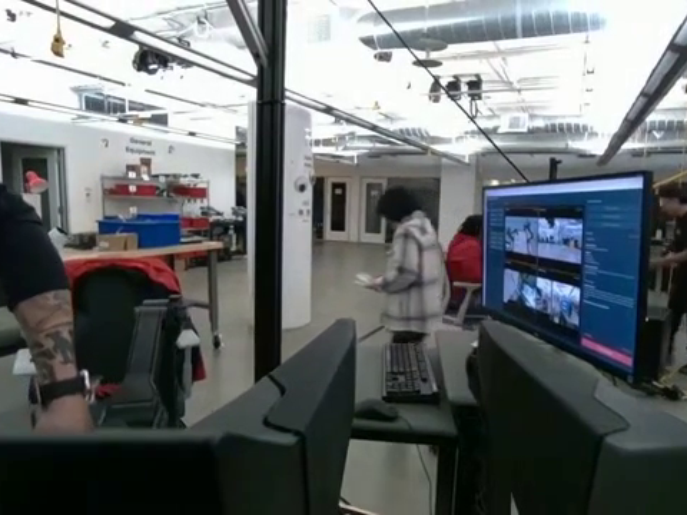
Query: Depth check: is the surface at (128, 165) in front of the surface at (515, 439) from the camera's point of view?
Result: No.
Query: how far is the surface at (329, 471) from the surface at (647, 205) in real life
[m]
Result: 0.96 metres.
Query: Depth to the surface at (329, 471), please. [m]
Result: 0.08 metres.
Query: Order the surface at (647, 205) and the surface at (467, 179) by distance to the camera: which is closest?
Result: The surface at (647, 205).
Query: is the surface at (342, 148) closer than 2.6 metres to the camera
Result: No.
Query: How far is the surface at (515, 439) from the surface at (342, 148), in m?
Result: 5.96 metres.
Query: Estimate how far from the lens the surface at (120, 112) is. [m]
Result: 5.41 metres.
